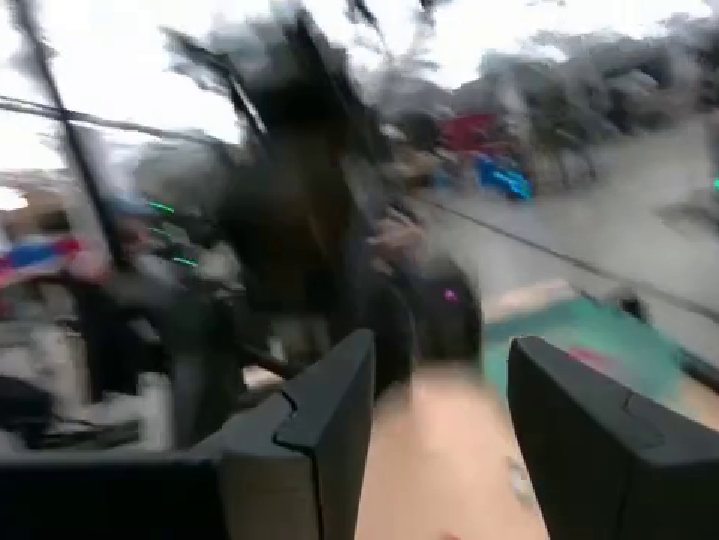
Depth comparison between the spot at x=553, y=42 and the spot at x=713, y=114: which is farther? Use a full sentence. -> Measured from the camera, the farther of the spot at x=553, y=42 and the spot at x=713, y=114 is the spot at x=553, y=42.
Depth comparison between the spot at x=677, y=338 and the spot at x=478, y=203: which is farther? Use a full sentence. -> Measured from the camera, the farther of the spot at x=677, y=338 and the spot at x=478, y=203 is the spot at x=478, y=203.
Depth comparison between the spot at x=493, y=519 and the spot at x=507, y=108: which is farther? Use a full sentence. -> Measured from the camera, the farther of the spot at x=493, y=519 and the spot at x=507, y=108 is the spot at x=507, y=108.
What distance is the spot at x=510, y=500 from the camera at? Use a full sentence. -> From the viewpoint of this photo, the spot at x=510, y=500 is 0.47 m away.
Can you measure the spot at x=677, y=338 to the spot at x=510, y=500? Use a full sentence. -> The direct distance between the spot at x=677, y=338 and the spot at x=510, y=500 works out to 2.25 m.
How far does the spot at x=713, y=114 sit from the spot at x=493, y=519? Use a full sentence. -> The vector from the spot at x=493, y=519 to the spot at x=713, y=114 has a length of 4.13 m.
